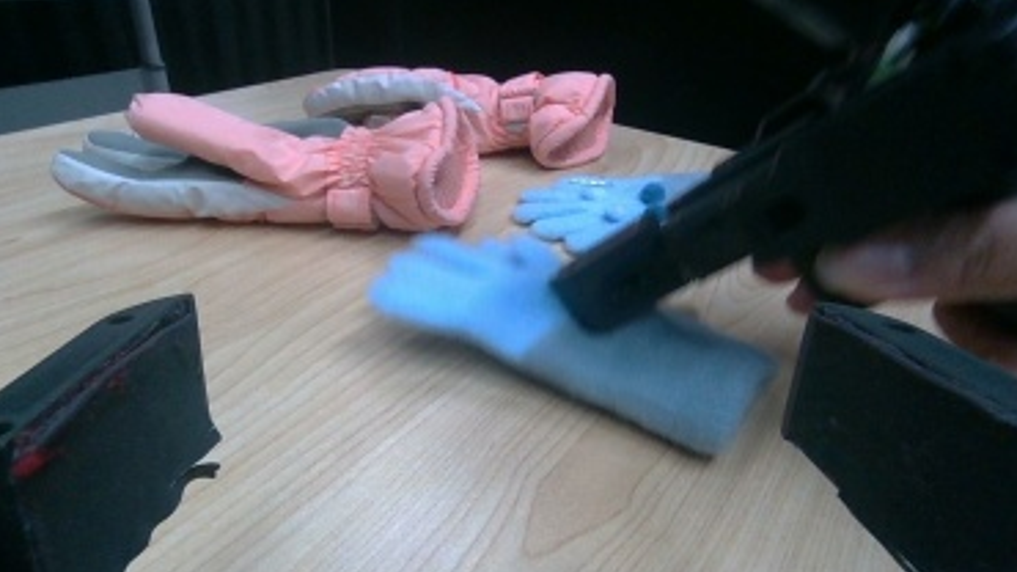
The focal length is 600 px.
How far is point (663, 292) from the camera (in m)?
0.174
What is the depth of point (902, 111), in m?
0.127
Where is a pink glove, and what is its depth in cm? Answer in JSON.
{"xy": [394, 174], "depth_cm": 26.3}
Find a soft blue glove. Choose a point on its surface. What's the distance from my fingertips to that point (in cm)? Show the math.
Where the fingertips would meet: at (494, 334), depth: about 11.2 cm
Soft blue glove: at (661, 372), depth: about 18.2 cm
Forward = object depth - fingertip depth = 18.2 - 11.2 = 7.0 cm
Right of the fingertips: about 5.8 cm
Down from the fingertips: about 1.6 cm
Distance = sqrt(forward^2 + right^2 + down^2) = sqrt(7.0^2 + 5.8^2 + 1.6^2) = 9.2 cm
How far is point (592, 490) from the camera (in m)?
0.163
